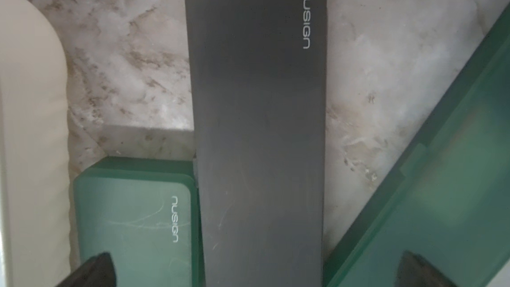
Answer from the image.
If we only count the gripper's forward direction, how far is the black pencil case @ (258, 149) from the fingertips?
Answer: 7.1 cm forward.
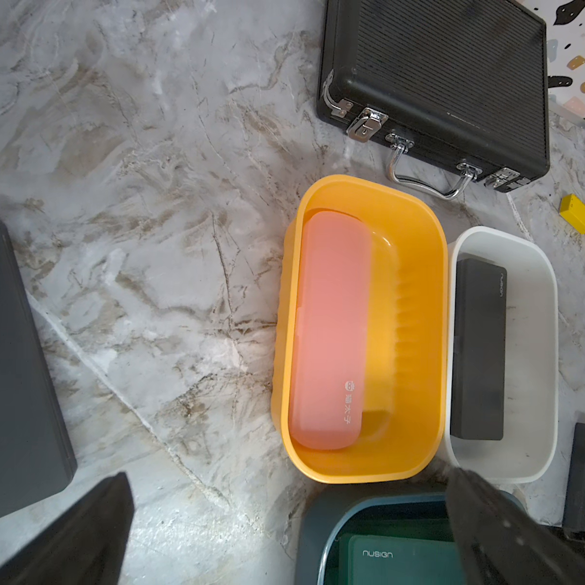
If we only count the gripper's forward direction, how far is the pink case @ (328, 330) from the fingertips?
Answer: 21.0 cm forward.
